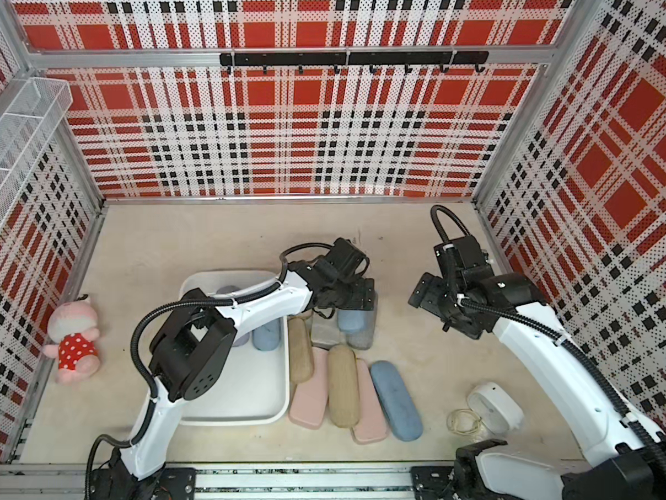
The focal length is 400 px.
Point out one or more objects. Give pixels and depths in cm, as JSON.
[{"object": "tan case", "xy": [343, 368], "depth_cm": 83.0}, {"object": "blue case", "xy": [404, 423], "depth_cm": 81.3}]
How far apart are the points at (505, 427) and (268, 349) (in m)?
0.483
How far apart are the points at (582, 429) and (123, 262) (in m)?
1.004
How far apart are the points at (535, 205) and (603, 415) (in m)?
0.737
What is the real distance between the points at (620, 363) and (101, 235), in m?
1.256
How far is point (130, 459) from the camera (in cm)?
62.7
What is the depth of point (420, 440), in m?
0.800
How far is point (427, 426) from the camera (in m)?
0.821
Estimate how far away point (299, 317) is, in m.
0.952
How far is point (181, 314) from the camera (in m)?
0.550
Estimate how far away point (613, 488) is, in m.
0.390
